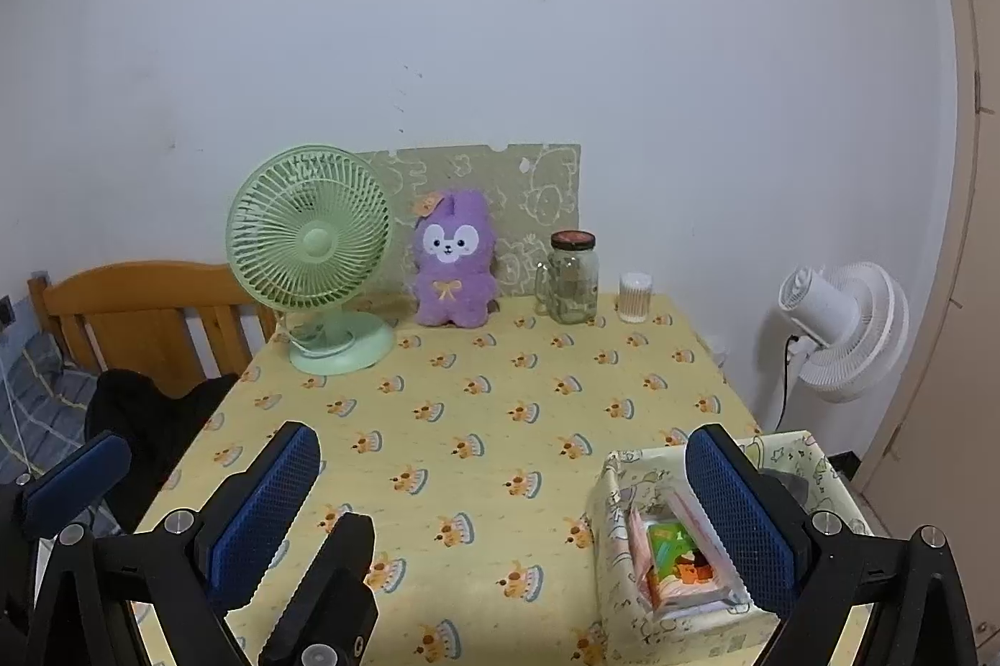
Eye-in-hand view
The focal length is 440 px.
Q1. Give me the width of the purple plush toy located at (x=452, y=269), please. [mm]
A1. Something like 127 mm.

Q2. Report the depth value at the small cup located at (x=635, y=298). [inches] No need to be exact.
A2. The camera is 27 in from the small cup located at (x=635, y=298).

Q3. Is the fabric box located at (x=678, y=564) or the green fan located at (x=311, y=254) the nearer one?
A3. Closer: the fabric box

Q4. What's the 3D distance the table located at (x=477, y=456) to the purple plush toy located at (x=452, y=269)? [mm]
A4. About 322 mm.

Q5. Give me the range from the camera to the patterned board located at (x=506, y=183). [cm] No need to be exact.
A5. Close to 74 cm.

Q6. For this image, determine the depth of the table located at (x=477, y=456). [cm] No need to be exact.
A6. About 45 cm.

